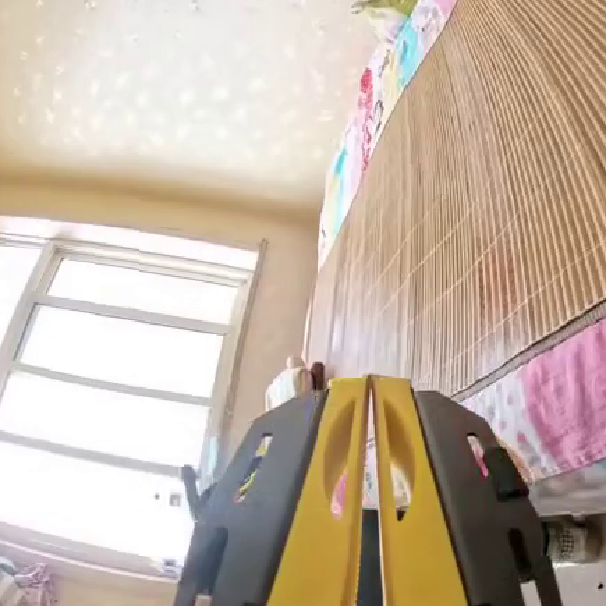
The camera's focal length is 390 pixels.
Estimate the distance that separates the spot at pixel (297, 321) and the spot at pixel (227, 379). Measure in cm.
roughly 54.7 centimetres
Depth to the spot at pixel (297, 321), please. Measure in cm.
roughly 238.2 centimetres
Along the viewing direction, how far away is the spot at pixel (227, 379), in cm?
roughly 217.4 centimetres
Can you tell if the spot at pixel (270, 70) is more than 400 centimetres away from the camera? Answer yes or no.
no
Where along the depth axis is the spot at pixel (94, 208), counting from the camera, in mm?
roughly 2571 millimetres
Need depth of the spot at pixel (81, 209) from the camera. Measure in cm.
roughly 255.3 centimetres
